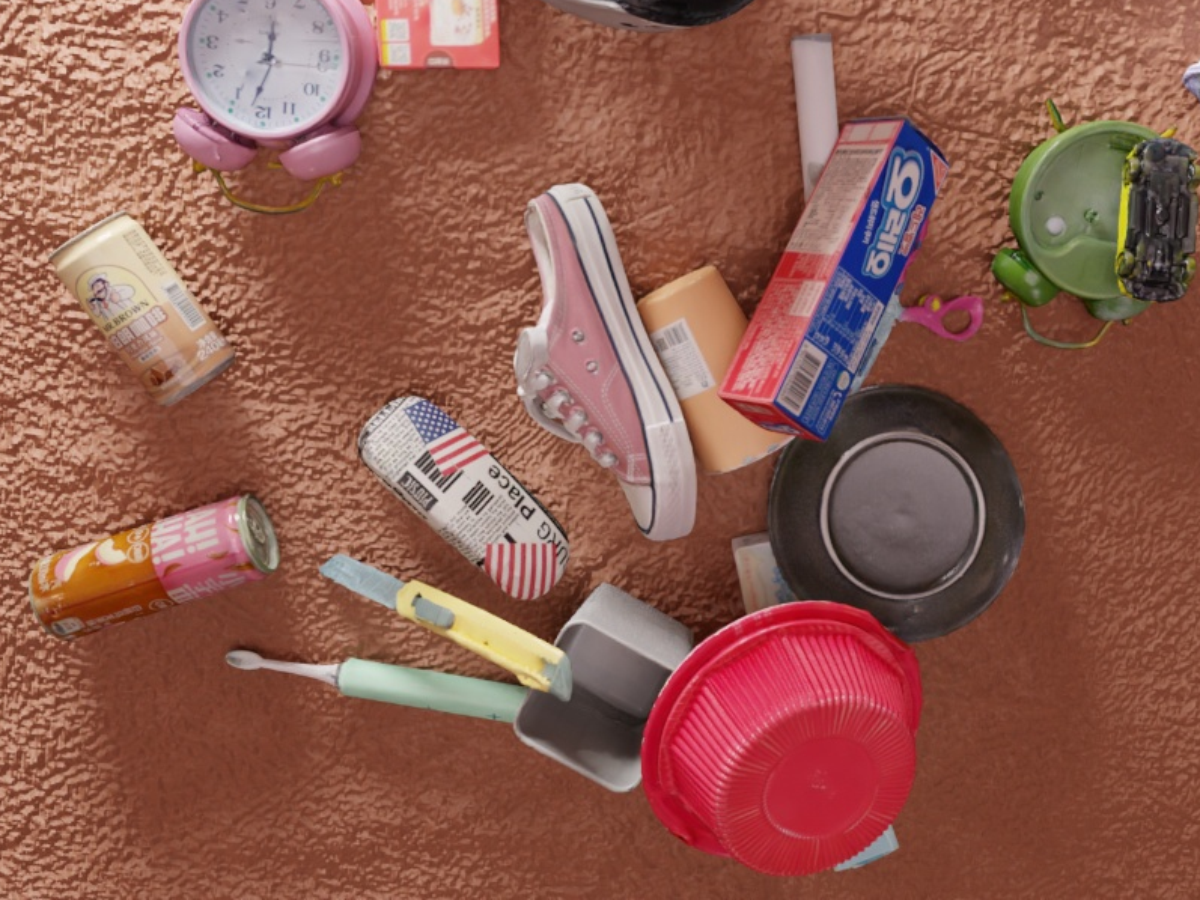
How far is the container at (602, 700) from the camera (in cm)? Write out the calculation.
Edges: (655, 608), (568, 767)
Physical span: about 12.1 cm
Apparent span = sqrt((655 - 568)^2 + (767 - 608)^2) = 181 px
Focal length: about 1380 px
Depth = focal length * physical span / apparent span = 1380 * 12.1 / 181 = 92.3 cm
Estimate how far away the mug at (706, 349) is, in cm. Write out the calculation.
Edges: (678, 277), (752, 464)
Physical span: about 13.2 cm
Apparent span = sqrt((752 - 678)^2 + (464 - 277)^2) = 201 px
Depth = focal length * physical span / apparent span = 1380 * 13.2 / 201 = 90.6 cm
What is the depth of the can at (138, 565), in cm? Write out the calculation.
Edges: (31, 606), (275, 531)
Physical span: about 16.8 cm
Apparent span = sqrt((275 - 31)^2 + (606 - 531)^2) = 255 px
Depth = focal length * physical span / apparent span = 1380 * 16.8 / 255 = 90.9 cm
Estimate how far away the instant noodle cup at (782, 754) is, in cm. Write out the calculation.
Edges: (643, 737), (917, 737)
Physical span: about 17.1 cm
Apparent span = 917 - 643 = 274 px
Depth = focal length * physical span / apparent span = 1380 * 17.1 / 274 = 86.1 cm
